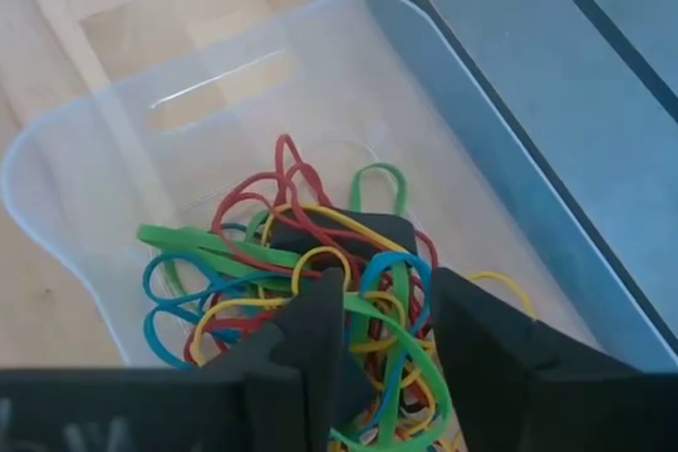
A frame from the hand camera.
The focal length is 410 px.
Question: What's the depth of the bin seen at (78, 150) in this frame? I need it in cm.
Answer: About 19.5 centimetres.

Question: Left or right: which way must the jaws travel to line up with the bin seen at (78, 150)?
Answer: Left.

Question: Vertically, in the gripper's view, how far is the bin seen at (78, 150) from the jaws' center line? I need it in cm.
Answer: Up: 2.2 centimetres.

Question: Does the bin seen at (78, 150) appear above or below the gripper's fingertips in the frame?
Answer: Above.

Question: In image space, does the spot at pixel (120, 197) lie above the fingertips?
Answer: Yes.

